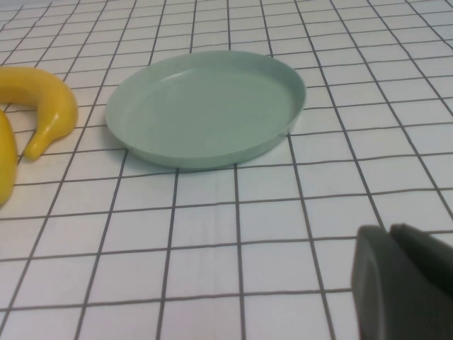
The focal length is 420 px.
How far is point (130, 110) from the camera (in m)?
0.418
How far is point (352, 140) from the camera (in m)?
0.369
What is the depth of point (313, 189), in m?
0.323
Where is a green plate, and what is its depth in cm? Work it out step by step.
Pixel: (205, 110)
Endpoints: (106, 117), (304, 103)
Apparent span = sqrt((304 - 106)**2 + (117 - 103)**2) = 198 px
Real span ~ 18.2 cm
Distance = focal length * real span / apparent span = 420 * 18.2 / 198 = 38.6 cm
